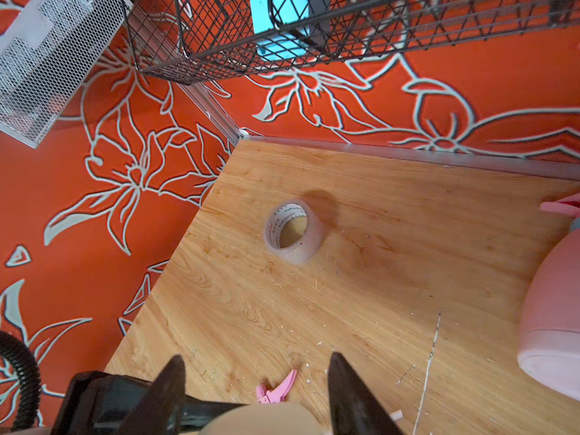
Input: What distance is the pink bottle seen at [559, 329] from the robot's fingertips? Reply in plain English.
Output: Estimated at 247 mm.
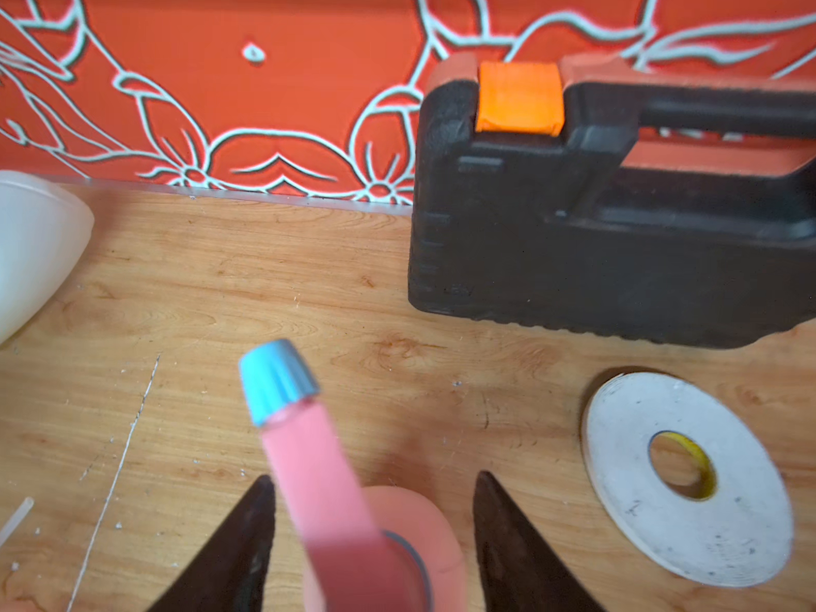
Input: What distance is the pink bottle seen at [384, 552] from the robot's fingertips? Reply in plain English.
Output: Estimated at 30 mm.
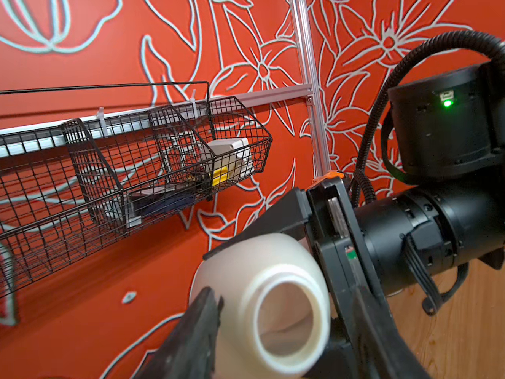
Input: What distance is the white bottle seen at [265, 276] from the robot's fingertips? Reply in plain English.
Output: Estimated at 16 mm.
